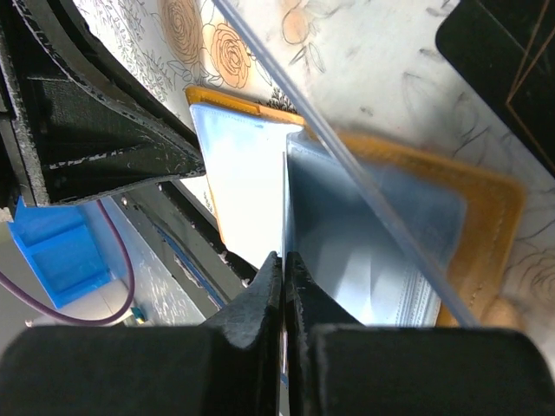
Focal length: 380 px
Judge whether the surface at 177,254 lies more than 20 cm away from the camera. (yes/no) yes
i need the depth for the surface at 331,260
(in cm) 16.1 cm
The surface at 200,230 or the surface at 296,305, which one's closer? the surface at 296,305
